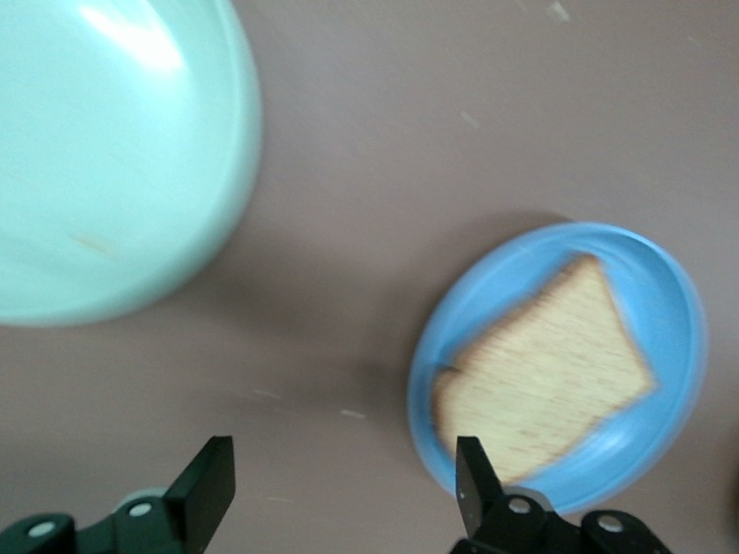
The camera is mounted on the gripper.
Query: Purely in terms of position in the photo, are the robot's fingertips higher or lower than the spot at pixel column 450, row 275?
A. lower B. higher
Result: A
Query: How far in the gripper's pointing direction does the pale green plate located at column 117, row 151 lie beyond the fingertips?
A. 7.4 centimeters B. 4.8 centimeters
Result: B
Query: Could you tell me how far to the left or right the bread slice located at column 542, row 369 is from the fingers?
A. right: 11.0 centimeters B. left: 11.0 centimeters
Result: A
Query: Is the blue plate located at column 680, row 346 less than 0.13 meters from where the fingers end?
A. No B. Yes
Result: A
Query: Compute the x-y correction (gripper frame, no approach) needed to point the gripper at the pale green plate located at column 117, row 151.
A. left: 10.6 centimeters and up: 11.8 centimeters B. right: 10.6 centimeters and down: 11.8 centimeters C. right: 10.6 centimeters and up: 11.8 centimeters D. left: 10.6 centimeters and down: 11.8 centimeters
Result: A
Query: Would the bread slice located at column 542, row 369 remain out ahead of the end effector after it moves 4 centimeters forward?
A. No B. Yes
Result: B
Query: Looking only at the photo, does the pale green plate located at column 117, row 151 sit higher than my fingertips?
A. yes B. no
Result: A
